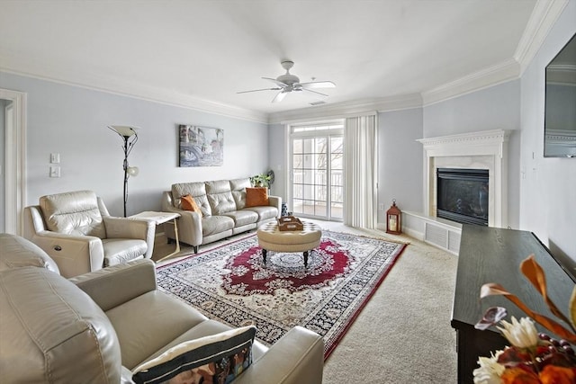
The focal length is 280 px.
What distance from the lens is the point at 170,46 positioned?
2.93m

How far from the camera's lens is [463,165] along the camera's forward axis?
4.14 m

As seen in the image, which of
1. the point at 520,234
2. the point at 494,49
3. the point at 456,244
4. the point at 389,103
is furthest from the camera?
the point at 389,103

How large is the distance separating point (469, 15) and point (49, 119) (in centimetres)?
459

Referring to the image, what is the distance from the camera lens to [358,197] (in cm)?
563

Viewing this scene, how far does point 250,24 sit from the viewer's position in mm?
2490

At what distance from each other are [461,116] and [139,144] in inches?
190

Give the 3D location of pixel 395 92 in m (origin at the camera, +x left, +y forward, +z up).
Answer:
(-1.81, 4.77, 1.68)

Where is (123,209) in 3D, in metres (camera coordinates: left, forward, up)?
(2.44, 4.21, -0.25)

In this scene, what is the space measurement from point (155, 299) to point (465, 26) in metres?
3.32

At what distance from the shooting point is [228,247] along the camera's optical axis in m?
4.16

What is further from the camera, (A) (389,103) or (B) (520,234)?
(A) (389,103)

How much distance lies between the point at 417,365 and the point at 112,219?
3382 mm

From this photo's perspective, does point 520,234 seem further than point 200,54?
No

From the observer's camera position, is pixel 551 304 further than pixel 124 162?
No

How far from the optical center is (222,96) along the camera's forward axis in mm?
5043

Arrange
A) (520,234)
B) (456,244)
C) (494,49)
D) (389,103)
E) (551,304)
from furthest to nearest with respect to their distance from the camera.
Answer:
(389,103)
(456,244)
(494,49)
(520,234)
(551,304)

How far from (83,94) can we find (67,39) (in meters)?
1.16

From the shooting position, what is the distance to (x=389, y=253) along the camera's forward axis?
3928mm

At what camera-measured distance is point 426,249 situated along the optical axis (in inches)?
161

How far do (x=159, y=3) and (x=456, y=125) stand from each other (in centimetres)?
406

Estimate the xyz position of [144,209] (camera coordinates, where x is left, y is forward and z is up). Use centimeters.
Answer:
(226, 448, -27)

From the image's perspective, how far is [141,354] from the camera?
4.13ft
